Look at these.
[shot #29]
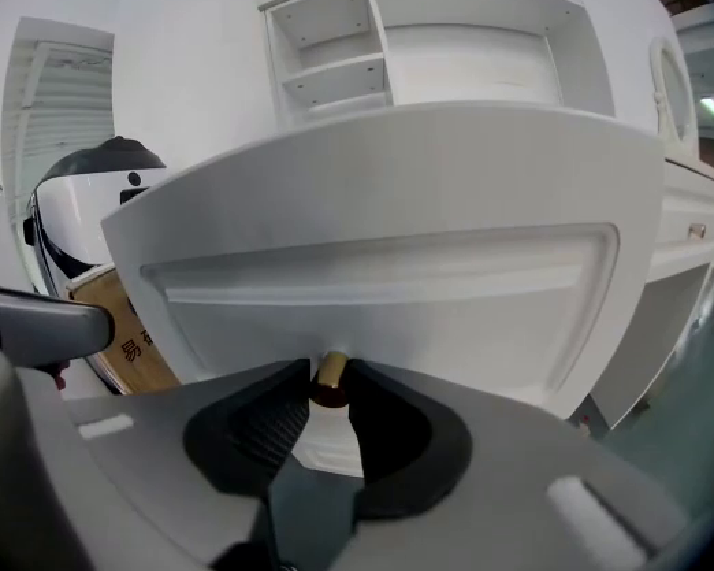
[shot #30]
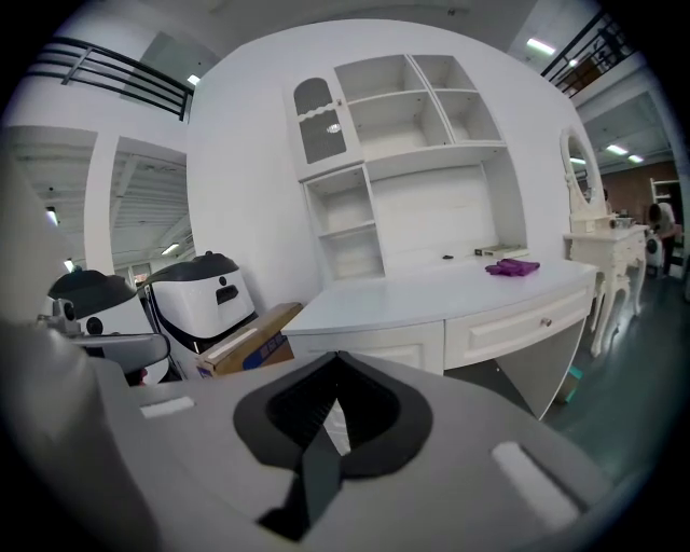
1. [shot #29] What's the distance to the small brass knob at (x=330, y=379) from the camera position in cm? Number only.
10.1
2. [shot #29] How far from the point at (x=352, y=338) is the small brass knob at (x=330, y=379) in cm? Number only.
2.4
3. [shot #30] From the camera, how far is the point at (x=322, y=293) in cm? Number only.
67.6
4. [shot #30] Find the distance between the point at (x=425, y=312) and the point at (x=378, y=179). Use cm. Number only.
76.3
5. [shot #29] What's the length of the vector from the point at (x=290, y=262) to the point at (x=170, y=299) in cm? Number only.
10.7
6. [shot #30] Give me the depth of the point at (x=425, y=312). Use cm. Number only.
32.8
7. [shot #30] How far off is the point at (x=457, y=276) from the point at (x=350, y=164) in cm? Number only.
58.8
